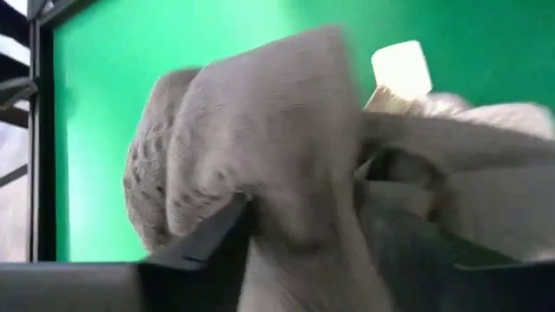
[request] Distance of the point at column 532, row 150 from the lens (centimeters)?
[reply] I'd estimate 15.2 centimeters.
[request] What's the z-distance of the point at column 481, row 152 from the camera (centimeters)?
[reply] 15.5 centimeters or so.
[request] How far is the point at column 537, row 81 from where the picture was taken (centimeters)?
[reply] I'd estimate 19.3 centimeters.
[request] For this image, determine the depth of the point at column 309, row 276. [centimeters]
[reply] 11.1 centimeters.
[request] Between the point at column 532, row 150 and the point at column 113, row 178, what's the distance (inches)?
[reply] Roughly 14.5 inches.
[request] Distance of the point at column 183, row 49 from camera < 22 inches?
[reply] yes
